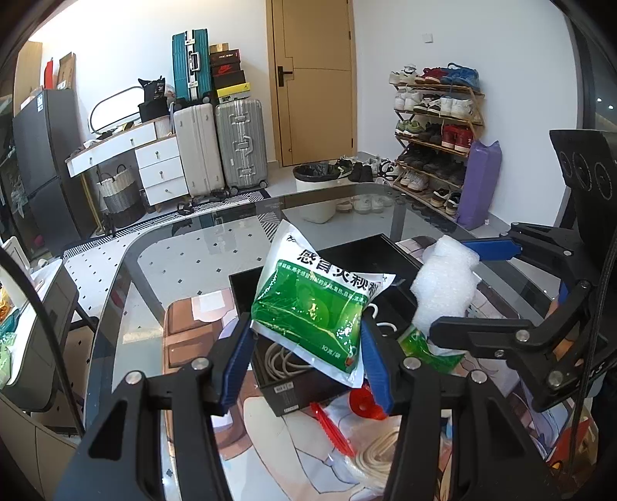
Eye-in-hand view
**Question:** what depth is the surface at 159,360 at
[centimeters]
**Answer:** Looks like 20.8 cm.

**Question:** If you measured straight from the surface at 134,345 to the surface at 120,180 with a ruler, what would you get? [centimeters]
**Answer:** I get 175.2 cm.

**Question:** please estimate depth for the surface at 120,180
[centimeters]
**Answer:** About 131.4 cm.

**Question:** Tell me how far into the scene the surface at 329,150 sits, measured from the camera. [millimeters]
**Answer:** Somewhere near 2318 mm.

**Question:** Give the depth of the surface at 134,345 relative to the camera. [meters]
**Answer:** 0.221 m, roughly.

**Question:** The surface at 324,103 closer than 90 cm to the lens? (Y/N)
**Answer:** N

